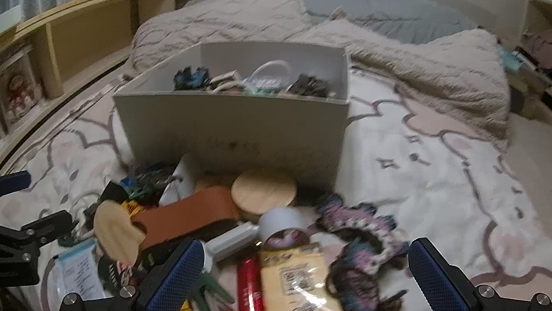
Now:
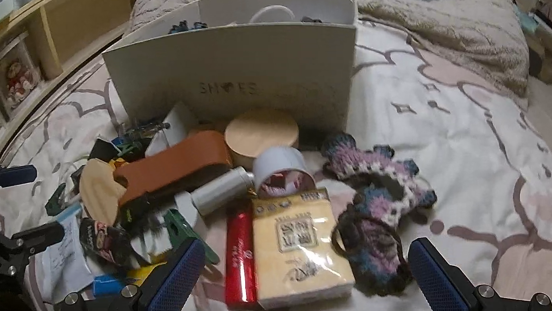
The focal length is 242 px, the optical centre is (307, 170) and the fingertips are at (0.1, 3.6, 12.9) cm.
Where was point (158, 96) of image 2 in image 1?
[165, 144]
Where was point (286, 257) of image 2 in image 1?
[289, 298]
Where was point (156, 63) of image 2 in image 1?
[166, 116]
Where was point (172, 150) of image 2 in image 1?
[185, 202]
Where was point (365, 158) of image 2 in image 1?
[351, 216]
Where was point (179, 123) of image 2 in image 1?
[187, 173]
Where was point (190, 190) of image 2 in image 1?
[204, 240]
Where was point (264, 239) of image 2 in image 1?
[271, 284]
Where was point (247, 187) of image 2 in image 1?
[253, 240]
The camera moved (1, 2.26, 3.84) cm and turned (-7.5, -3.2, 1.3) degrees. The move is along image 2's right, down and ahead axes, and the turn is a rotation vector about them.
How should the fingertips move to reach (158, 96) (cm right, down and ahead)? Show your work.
In image 1: (165, 144)
Lens distortion: too large to triangulate
Estimated depth ~ 23.6 cm
Right of the camera ~ -17.6 cm
Down from the camera ~ -8.7 cm
From the fingertips = (right, down, depth) - fingertips = (-17.6, -8.7, 23.6) - (0.1, 3.6, 12.9) = (-17.7, -12.3, 10.7) cm
Is that point where the fingertips would close? no
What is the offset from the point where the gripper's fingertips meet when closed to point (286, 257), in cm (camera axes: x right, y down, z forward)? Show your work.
In image 1: (289, 298)
Lens distortion: large, but it mostly cancels out here
Without the rotation = (289, 298) rotated by (7.5, 3.2, -1.3) degrees = (306, 260)
Shift in x = 306 - 286 = 20 px
Pixels from centre = 306 - 307 = -1 px
Depth = (focal length * move right - pixels from centre * move ahead) / shift = (242 * 1 - (-1) * 3.84) / 20 = (242 - (-3.84)) / 20 = 245.84 / 20 = 12.3 cm
Right of the camera ~ -1.1 cm
Down from the camera ~ 4.6 cm
From the fingertips = (right, down, depth) - fingertips = (-1.1, 4.6, 12.3) - (0.1, 3.6, 12.9) = (-1.2, 1.0, -0.6) cm
Is that point where the fingertips would close? yes
